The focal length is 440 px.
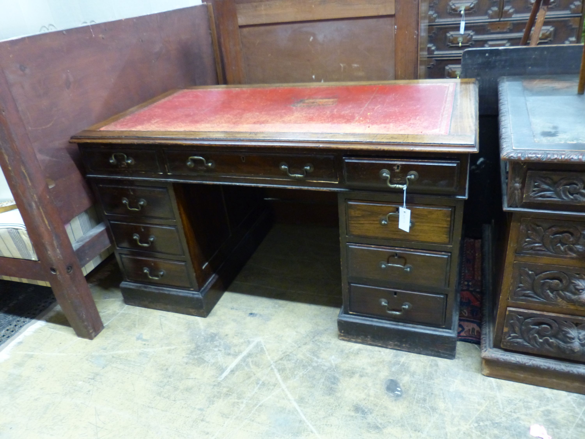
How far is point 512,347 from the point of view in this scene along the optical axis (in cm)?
130

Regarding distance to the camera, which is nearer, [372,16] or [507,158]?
[507,158]

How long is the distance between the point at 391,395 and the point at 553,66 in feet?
4.02

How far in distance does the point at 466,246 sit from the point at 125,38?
65.6 inches

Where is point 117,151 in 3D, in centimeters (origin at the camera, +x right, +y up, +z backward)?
(-59, 23, -148)

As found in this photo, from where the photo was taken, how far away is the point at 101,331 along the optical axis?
1.73 m

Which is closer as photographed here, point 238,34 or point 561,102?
point 561,102

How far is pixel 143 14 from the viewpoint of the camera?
1954 millimetres

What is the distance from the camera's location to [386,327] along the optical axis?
1.49 metres

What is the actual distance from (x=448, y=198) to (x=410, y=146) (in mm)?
191

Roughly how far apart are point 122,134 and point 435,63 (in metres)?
1.92

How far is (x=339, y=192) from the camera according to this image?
1.32 m

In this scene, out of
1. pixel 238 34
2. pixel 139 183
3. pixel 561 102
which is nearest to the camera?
pixel 561 102

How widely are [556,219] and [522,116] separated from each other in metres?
0.29

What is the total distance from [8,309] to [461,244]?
6.20 ft

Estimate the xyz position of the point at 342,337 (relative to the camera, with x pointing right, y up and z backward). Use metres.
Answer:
(0.18, -0.42, -1.58)

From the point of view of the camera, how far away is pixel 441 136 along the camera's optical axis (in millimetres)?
1165

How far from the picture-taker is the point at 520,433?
121 centimetres

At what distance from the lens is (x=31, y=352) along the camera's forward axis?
5.42 feet

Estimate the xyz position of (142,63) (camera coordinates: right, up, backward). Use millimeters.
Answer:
(-611, 634, -1795)

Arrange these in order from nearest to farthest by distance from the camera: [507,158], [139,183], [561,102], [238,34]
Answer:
[507,158]
[561,102]
[139,183]
[238,34]

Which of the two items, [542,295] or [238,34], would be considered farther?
[238,34]

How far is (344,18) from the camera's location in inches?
72.0
